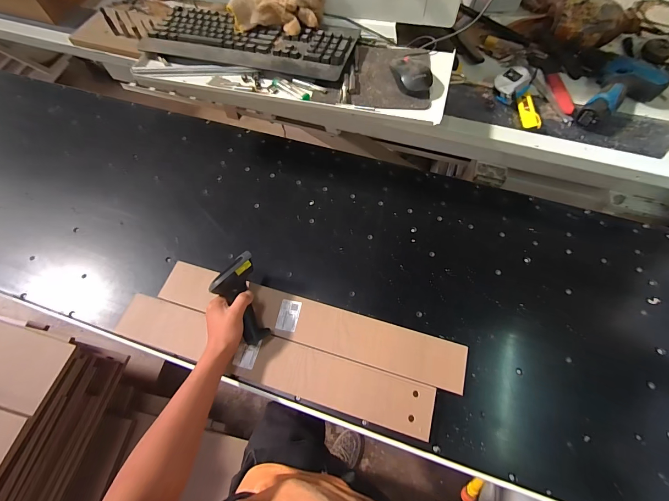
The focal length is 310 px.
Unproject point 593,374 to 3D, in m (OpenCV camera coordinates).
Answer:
(0.472, 0.226, 0.569)

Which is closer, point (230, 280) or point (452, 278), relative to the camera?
point (230, 280)

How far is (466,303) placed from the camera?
0.635 m

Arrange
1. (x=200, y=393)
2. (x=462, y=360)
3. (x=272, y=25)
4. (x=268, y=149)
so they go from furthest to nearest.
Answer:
(x=268, y=149) → (x=272, y=25) → (x=462, y=360) → (x=200, y=393)

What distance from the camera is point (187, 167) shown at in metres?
0.818

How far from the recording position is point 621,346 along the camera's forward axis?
1.942ft

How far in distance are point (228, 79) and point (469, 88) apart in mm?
535

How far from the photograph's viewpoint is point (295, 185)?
0.775m

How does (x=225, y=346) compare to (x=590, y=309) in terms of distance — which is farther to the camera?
(x=590, y=309)

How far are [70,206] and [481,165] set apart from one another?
1.191 meters

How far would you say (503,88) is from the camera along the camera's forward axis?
666 mm

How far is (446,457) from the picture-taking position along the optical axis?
1.721 ft

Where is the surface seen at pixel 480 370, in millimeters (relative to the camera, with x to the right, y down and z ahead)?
(272, 225, 583)

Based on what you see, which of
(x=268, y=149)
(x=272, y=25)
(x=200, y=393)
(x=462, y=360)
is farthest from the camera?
(x=268, y=149)

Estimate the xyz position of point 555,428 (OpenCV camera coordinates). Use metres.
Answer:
(0.384, 0.309, 0.541)

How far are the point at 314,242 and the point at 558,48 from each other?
0.751 m

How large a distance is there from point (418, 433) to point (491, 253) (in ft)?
1.303

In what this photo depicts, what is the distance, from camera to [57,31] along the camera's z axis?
79.6 cm

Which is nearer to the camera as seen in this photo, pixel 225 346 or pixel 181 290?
pixel 225 346

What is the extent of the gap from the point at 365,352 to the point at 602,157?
2.020 ft

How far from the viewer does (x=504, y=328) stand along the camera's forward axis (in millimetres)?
612

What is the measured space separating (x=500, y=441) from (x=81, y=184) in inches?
42.62

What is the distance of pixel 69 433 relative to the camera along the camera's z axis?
102.0 cm
